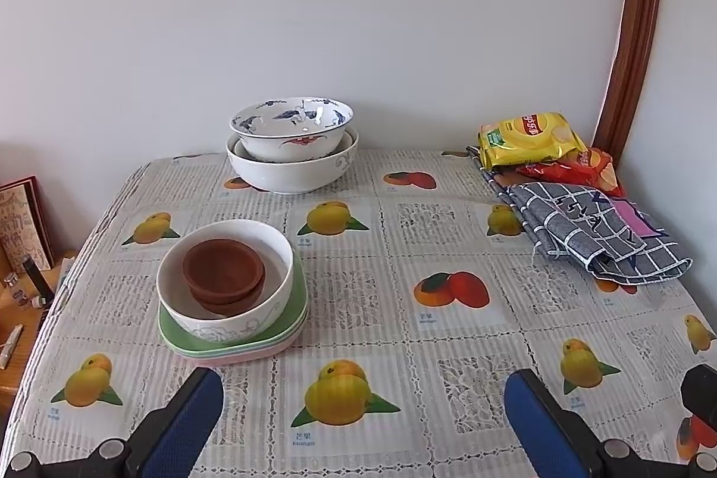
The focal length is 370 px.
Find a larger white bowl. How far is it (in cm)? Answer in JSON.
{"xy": [304, 175], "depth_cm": 46.0}
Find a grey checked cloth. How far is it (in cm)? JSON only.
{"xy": [606, 234], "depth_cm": 44.8}
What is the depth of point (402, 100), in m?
0.605
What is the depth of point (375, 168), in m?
0.582
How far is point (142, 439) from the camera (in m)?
0.070
